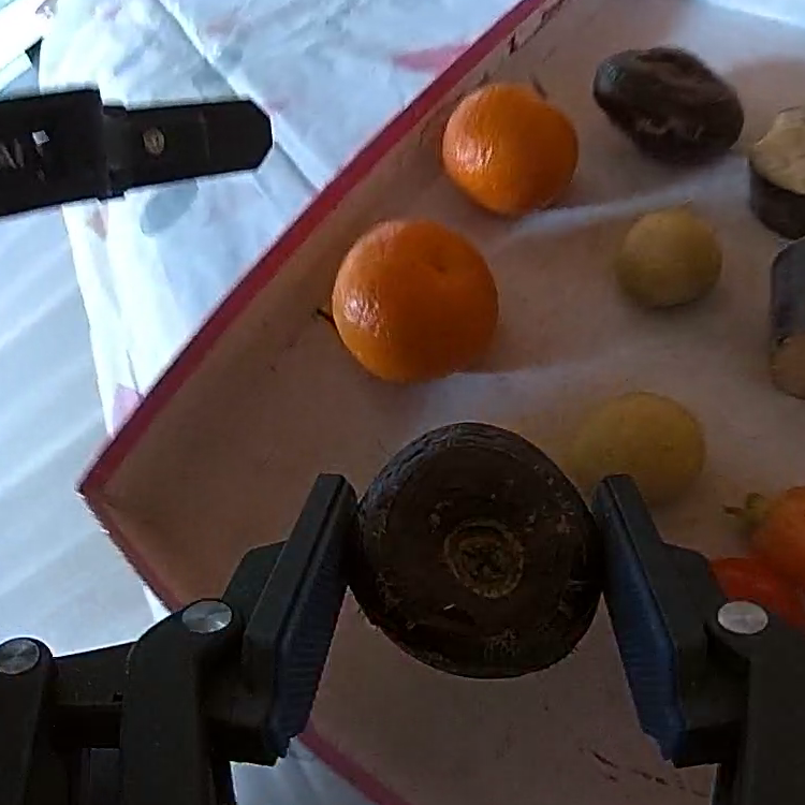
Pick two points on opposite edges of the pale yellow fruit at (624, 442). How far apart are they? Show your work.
Physical size ≈ 3.0 cm
Opposite edges: (573, 428), (704, 464)
Size in pixels = √((704 − 573)² + (464 − 428)²) = 136 px
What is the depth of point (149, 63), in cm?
34.3
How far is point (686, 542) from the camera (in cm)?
13.6
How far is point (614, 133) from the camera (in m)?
0.214
